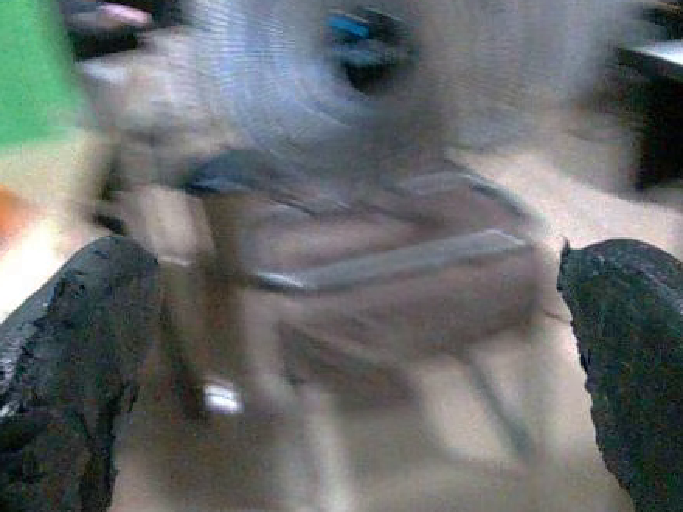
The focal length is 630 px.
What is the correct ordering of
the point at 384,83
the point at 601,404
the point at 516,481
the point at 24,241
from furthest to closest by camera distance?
1. the point at 516,481
2. the point at 384,83
3. the point at 24,241
4. the point at 601,404

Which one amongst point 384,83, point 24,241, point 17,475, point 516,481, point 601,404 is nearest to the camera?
point 17,475

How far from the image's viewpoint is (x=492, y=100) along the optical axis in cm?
79.5

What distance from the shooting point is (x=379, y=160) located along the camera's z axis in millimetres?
823

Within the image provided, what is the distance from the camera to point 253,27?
2.344 ft

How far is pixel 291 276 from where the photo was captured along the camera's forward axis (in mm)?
805

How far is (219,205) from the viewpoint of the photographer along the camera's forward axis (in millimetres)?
1010

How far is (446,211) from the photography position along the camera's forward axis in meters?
0.883

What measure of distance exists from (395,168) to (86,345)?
78.3 cm

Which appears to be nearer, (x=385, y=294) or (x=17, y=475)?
(x=17, y=475)

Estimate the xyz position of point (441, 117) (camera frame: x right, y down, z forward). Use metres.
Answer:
(0.126, -0.175, 0.786)

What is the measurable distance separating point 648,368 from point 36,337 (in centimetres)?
7.2

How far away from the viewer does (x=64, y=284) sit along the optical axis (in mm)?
78

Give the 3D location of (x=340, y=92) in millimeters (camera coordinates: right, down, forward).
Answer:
(-1, -196, 743)

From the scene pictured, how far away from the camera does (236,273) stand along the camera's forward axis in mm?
844

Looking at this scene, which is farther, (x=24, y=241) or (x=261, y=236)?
(x=261, y=236)

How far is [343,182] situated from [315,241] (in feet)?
0.291

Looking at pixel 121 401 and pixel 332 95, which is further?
pixel 332 95

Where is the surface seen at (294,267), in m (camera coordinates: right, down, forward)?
(-0.062, 0.014, 0.822)

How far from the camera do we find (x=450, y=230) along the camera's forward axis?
0.858 meters

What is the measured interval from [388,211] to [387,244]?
6.1cm

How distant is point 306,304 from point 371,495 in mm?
366

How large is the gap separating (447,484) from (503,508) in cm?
8.6
